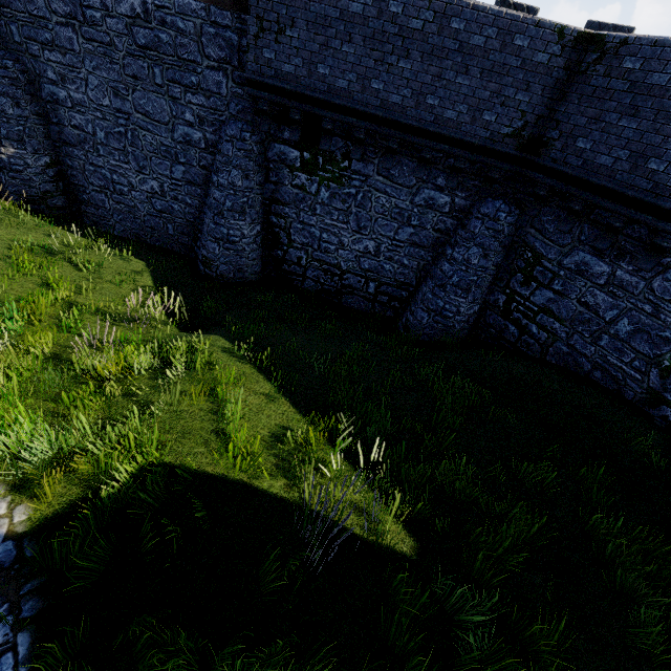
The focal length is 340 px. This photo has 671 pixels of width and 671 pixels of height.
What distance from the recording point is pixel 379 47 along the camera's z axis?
8.44m

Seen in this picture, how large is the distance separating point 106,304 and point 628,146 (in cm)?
1331

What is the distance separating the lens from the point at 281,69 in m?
9.21

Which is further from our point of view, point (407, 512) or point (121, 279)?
point (121, 279)

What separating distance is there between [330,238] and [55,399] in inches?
360

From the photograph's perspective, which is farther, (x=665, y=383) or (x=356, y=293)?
(x=356, y=293)

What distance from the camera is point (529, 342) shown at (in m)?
10.2

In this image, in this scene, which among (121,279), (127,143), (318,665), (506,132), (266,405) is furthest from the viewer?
(127,143)

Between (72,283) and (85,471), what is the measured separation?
7627 mm

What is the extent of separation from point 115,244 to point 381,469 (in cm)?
1273

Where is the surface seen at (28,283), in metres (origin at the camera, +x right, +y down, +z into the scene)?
(-8.06, -1.36, 8.82)

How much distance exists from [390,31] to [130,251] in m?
10.5

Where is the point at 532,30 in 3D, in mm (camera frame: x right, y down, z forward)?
(4459, -6908, 7609)

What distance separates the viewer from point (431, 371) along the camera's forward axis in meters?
9.18

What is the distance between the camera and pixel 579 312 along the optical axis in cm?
898

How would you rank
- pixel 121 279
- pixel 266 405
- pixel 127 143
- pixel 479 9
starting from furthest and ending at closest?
1. pixel 127 143
2. pixel 121 279
3. pixel 479 9
4. pixel 266 405

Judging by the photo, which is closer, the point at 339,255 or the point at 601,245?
the point at 601,245

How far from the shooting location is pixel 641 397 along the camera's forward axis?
322 inches

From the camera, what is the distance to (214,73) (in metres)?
10.1

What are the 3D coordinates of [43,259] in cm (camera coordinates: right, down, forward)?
(-819, -213, 941)

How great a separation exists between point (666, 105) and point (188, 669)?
458 inches

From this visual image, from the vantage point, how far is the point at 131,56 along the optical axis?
10352 mm

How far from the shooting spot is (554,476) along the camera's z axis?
5.96 meters
